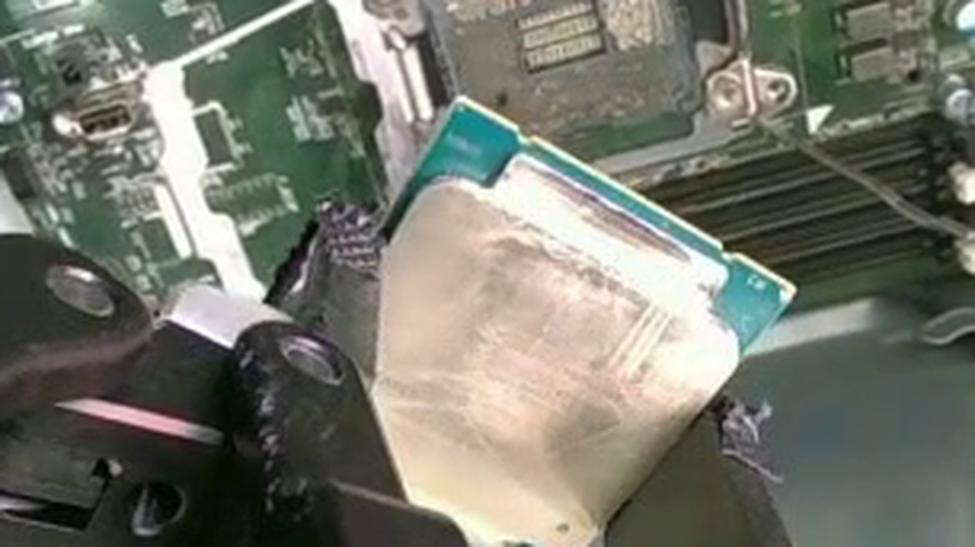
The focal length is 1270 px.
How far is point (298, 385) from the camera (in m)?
0.109
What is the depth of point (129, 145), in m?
0.317
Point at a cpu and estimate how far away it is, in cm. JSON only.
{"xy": [545, 331], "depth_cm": 14.3}
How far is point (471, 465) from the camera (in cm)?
15.4
